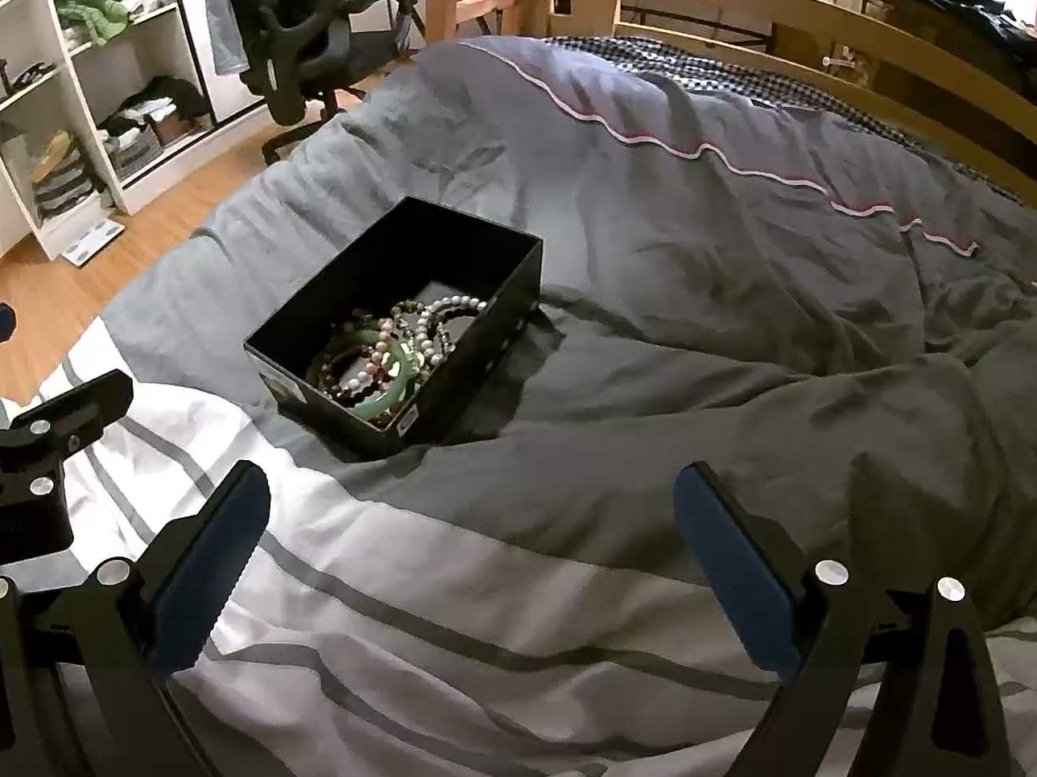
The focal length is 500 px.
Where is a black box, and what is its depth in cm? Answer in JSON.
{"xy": [427, 248], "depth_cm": 40.0}
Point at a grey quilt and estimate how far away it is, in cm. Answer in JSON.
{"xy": [472, 644], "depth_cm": 19.5}
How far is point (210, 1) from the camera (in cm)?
107.0
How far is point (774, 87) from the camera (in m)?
0.69
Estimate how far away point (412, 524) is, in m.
0.23
